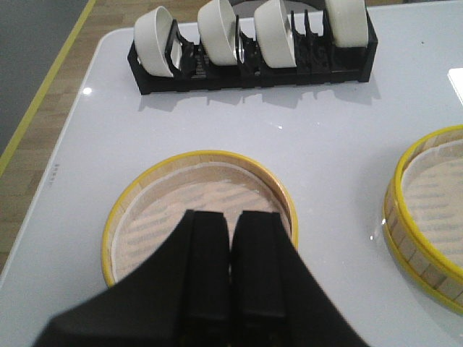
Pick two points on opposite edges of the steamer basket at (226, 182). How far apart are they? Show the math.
True span ~ 21.4 cm
Opposite edges: (105, 228), (285, 189)
Span in pixels = sqrt((285 - 105)**2 + (228 - 189)**2) = 184 px
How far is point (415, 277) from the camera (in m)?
0.387
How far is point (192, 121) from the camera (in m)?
0.592
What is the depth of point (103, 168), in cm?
54.7
